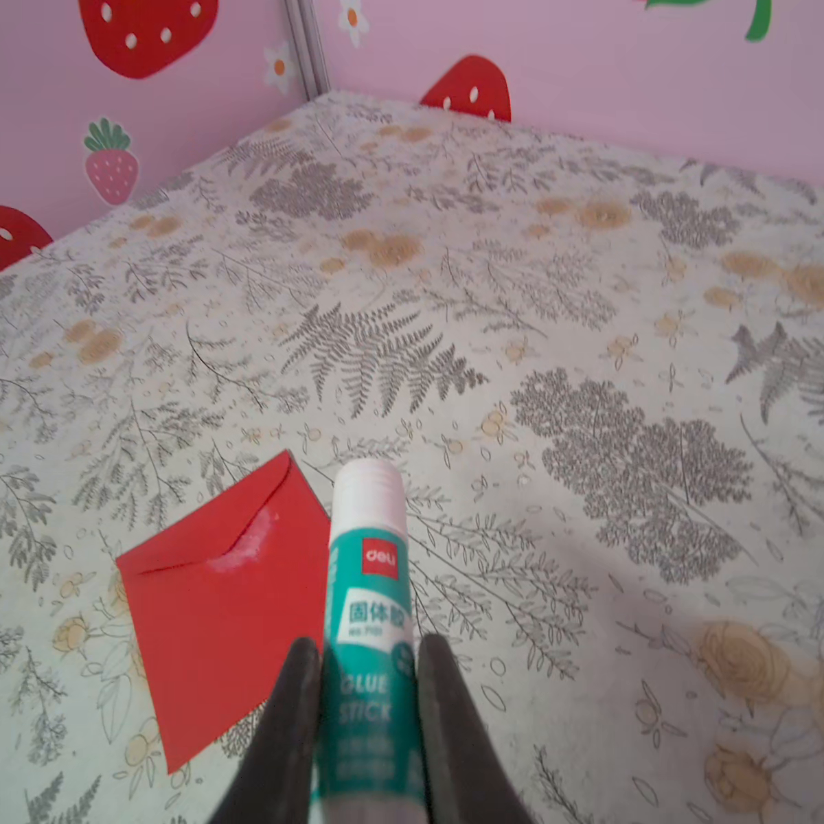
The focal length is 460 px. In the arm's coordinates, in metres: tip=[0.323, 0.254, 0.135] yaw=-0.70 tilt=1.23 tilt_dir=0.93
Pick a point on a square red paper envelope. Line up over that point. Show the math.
Square red paper envelope: at (224, 579)
Going straight down, the gripper lands at: (368, 667)
Offset right in the picture ≈ -0.100 m
Offset up in the picture ≈ 0.078 m
Picture right, in the arm's axes = (cos(yaw), sin(yaw)) = (cos(-0.70), sin(-0.70)) = (0.765, -0.644)
Picture up, in the arm's axes = (-sin(yaw), cos(yaw)) = (0.644, 0.765)
Move = offset right × picture right + offset up × picture up = -0.100 × (0.765, -0.644) + 0.078 × (0.644, 0.765) = (-0.026, 0.124) m
Goal = tip + move = (0.323, 0.254) + (-0.026, 0.124) = (0.297, 0.378) m
Length of the move = √((-0.026)² + 0.124²) = 0.127 m
Lined up already (within 0.02 m)? 0.127 ≥ 0.02, so no
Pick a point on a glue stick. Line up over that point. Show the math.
Glue stick: at (371, 750)
Going straight down, the gripper lands at: (368, 667)
Offset right in the picture ≈ 0.004 m
Offset up in the picture ≈ -0.015 m
Picture right, in the arm's axes = (cos(yaw), sin(yaw)) = (cos(-0.70), sin(-0.70)) = (0.765, -0.644)
Picture up, in the arm's axes = (-sin(yaw), cos(yaw)) = (0.644, 0.765)
Move = offset right × picture right + offset up × picture up = 0.004 × (0.765, -0.644) + (-0.015) × (0.644, 0.765) = (-0.007, -0.014) m
Goal = tip + move = (0.323, 0.254) + (-0.007, -0.014) = (0.316, 0.240) m
Length of the move = √((-0.007)² + (-0.014)²) = 0.016 m
Lined up already (within 0.02 m)? 0.016 < 0.02, so yes
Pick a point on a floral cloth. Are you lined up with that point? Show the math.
Floral cloth: at (687, 379)
Going straight down, the gripper lands at: (368, 667)
Offset right in the picture ≈ 0.168 m
Offset up in the picture ≈ 0.169 m
Picture right, in the arm's axes = (cos(yaw), sin(yaw)) = (cos(-0.70), sin(-0.70)) = (0.765, -0.644)
Picture up, in the arm's axes = (-sin(yaw), cos(yaw)) = (0.644, 0.765)
Move = offset right × picture right + offset up × picture up = 0.168 × (0.765, -0.644) + 0.169 × (0.644, 0.765) = (0.237, 0.021) m
Goal = tip + move = (0.323, 0.254) + (0.237, 0.021) = (0.560, 0.275) m
Length of the move = √(0.237² + 0.021²) = 0.238 m
Lined up (within 0.02 m)? 0.238 ≥ 0.02, so no
